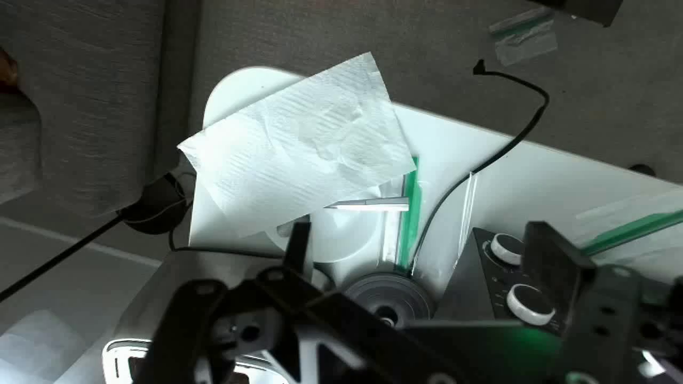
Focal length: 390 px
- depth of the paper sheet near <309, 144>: 0.499 m
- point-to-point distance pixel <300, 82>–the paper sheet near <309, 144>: 0.076 m
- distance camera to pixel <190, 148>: 0.524 m
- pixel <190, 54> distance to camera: 1.135 m
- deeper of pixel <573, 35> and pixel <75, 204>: pixel <573, 35>
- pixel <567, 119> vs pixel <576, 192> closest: pixel <576, 192>
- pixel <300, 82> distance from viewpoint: 0.476 m
